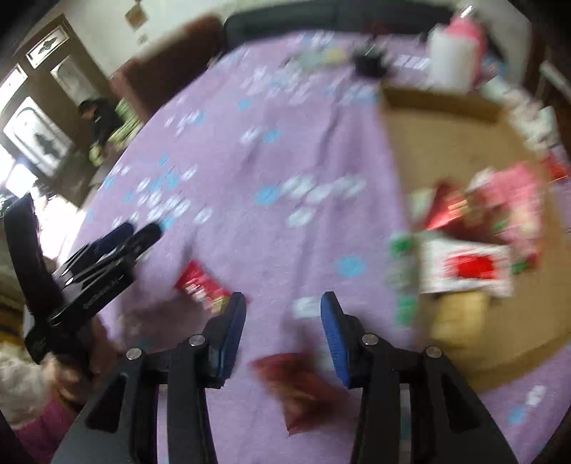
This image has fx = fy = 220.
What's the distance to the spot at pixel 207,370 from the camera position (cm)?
6.5 cm
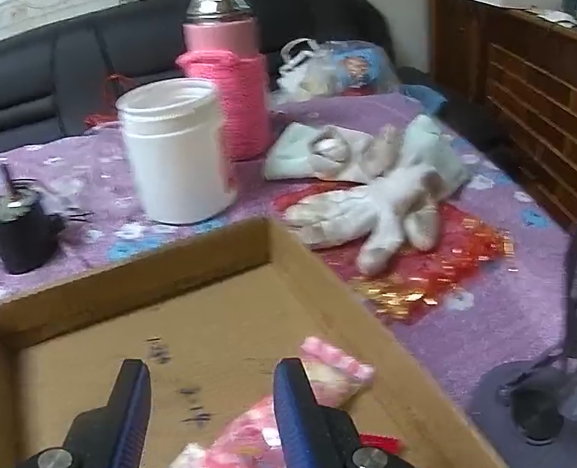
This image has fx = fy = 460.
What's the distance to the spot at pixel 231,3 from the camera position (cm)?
40.2 cm
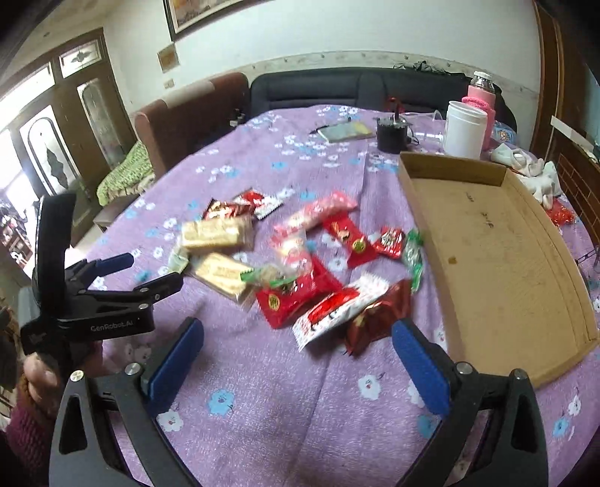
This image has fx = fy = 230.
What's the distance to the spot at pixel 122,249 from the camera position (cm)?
29.2 cm
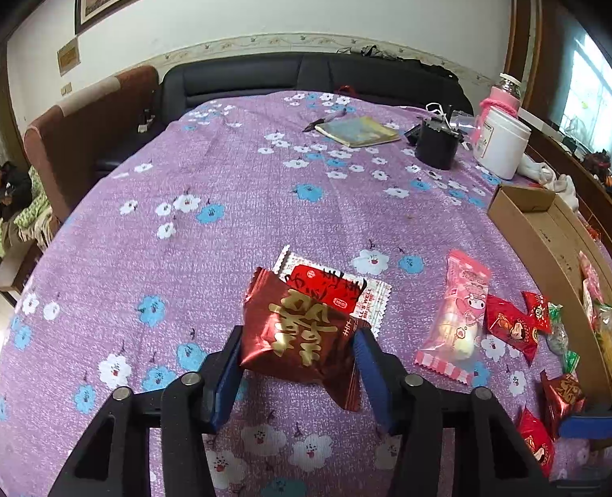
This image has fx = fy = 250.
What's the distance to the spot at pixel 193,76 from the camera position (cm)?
104.4 cm
